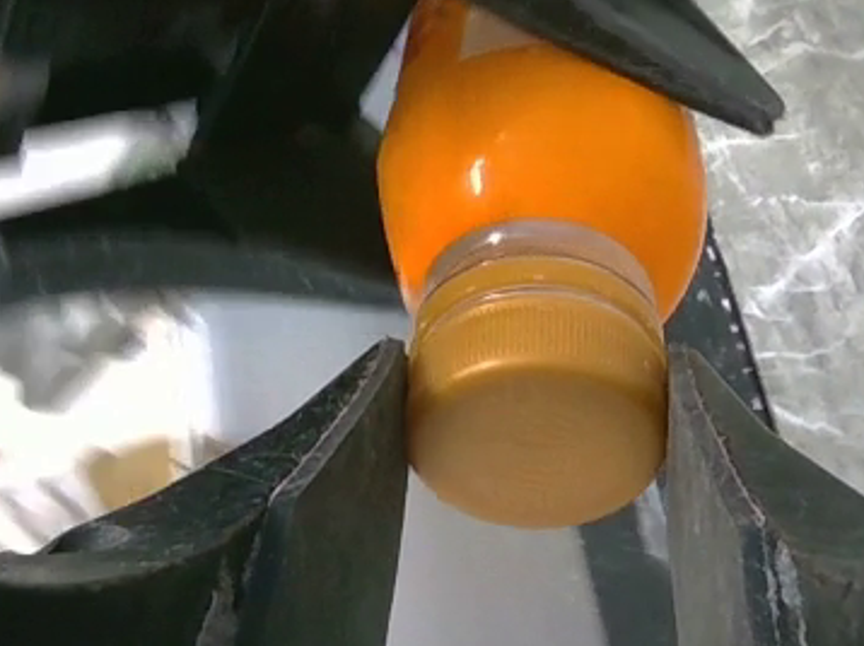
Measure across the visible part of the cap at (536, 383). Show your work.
Real size ≈ 4.1 cm
Edge pixels: (536, 256), (536, 526)
Size in pixels = 526 - 256 = 270 px
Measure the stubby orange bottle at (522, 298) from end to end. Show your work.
Real size ≈ 7.7 cm
Edge pixels: (481, 517), (568, 55)
Size in pixels = sqrt((568 - 481)^2 + (517 - 55)^2) = 470 px
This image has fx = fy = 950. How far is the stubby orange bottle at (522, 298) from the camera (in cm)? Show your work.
Distance from the camera = focal length * real size / size in pixels = 950 * 7.7 / 470 = 15.6 cm
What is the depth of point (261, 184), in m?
0.19
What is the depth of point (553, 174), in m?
0.16
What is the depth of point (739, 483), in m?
0.09
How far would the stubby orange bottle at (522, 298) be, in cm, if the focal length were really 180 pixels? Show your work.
Distance from the camera = focal length * real size / size in pixels = 180 * 7.7 / 470 = 2.9 cm
